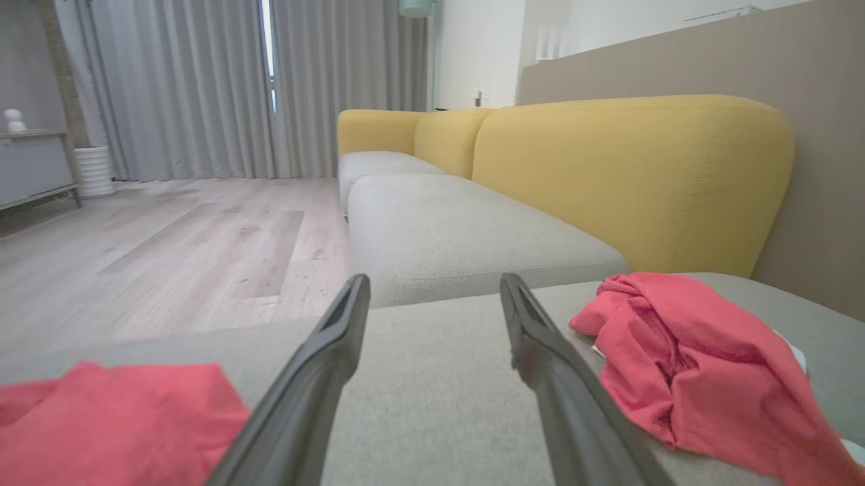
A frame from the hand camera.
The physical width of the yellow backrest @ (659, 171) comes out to 40.1 centimetres.
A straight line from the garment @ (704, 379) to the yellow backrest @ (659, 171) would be 61.7 centimetres long.
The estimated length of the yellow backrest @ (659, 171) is 109.2 centimetres.
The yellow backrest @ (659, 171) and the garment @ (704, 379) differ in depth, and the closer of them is the garment.
